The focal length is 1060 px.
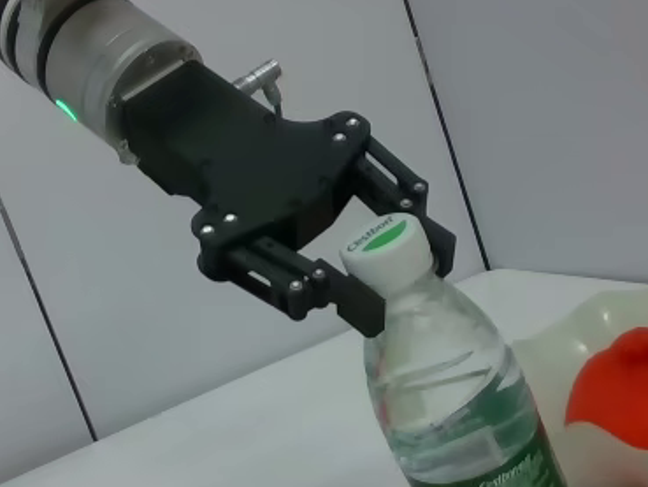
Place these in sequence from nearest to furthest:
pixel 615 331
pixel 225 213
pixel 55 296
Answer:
pixel 225 213 → pixel 615 331 → pixel 55 296

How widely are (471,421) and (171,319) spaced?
55.2 cm

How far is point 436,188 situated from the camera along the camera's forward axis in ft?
3.30

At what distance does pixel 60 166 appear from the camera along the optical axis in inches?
34.74

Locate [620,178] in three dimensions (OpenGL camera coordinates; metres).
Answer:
(0.223, 0.049, -0.816)

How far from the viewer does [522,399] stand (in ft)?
1.35

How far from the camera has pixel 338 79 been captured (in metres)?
0.96

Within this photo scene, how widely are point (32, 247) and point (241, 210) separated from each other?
531 mm

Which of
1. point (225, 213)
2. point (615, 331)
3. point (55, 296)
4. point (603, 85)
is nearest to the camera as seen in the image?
point (225, 213)

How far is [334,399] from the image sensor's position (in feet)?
2.62

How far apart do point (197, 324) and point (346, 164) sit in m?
0.55

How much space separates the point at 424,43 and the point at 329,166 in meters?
0.60

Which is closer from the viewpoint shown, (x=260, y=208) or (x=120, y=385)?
(x=260, y=208)

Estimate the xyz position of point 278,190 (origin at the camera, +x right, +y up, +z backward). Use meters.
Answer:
(-0.017, 0.020, -0.399)

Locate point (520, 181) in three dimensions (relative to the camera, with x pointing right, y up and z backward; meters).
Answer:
(0.170, 0.053, -0.932)

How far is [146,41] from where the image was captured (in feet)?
1.42

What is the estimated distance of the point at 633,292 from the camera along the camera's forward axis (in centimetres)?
62.5

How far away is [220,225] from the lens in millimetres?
388

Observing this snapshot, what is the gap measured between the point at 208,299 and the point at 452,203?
0.830 ft

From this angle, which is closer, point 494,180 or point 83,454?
point 83,454

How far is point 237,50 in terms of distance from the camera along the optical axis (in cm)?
92.8

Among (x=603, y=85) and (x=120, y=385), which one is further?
(x=120, y=385)

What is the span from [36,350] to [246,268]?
21.70 inches
